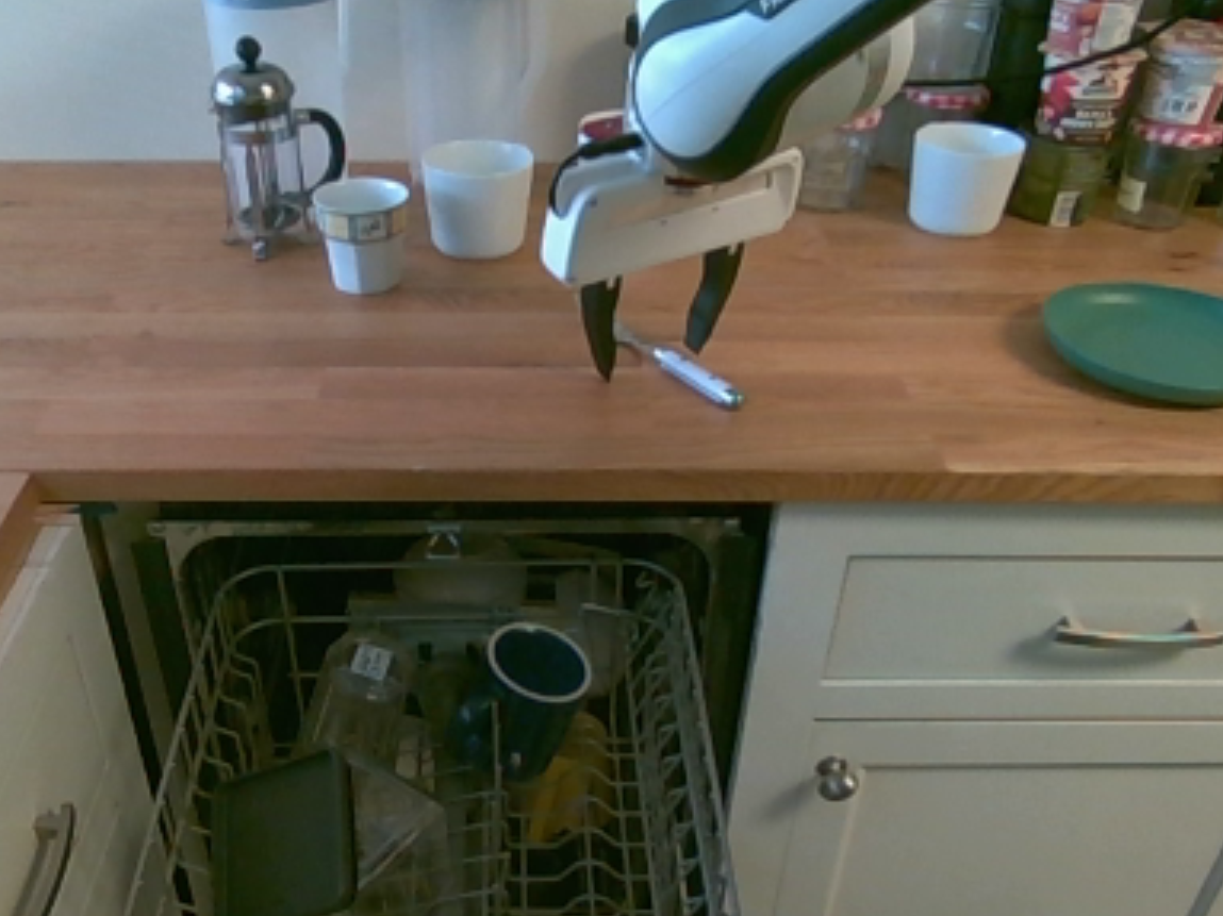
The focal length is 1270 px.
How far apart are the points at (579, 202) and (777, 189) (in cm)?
16.9
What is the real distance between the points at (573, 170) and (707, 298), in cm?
18.1
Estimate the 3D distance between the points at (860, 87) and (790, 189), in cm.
19.4
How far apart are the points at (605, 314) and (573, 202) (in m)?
0.105
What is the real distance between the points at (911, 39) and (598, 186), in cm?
20.4
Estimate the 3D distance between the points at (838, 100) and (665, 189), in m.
0.164
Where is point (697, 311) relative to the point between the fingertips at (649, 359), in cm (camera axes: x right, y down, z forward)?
3.6, -3.5, -0.8
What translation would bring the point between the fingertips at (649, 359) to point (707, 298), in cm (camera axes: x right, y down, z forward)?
4.0, -4.1, -2.5
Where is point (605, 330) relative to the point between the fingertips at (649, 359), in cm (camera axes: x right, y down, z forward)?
-4.0, -0.9, -6.0
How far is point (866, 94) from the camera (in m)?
0.722
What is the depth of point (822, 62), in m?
0.626
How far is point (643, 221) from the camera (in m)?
0.863
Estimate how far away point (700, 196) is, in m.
0.876
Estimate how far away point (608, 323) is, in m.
0.922
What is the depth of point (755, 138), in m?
0.672
